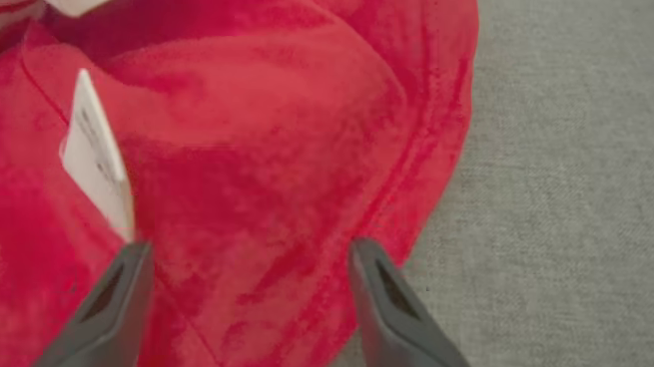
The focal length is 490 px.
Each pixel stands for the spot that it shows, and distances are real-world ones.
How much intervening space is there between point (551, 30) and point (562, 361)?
0.460 ft

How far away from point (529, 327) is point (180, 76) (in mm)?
109

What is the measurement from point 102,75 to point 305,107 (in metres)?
0.053

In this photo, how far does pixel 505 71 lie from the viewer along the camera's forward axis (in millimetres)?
188

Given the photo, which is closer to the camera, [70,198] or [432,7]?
[70,198]

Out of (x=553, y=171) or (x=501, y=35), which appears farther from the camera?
(x=501, y=35)

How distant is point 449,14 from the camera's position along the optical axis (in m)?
0.162

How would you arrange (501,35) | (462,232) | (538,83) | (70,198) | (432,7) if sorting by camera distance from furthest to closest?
(501,35)
(538,83)
(432,7)
(462,232)
(70,198)

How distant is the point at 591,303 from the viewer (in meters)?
0.130

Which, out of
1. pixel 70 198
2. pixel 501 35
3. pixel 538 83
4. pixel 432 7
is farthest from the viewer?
pixel 501 35

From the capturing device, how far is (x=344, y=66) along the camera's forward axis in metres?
0.140

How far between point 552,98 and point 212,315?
0.451 ft

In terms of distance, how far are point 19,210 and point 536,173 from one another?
0.147m

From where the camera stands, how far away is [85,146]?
96mm

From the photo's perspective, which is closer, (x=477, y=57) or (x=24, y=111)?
(x=24, y=111)

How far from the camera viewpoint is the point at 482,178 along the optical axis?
15.3 centimetres

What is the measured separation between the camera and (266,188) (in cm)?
11.8

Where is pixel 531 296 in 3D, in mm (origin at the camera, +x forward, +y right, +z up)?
(130, 51, -29)

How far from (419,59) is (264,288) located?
0.090m

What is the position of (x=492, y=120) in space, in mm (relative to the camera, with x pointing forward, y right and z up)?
(170, 54, 21)

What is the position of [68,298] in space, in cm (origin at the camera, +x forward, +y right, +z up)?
(11.0, -6.1, -2.7)

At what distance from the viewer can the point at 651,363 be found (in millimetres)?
122

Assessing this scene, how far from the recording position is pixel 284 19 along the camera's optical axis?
0.493ft
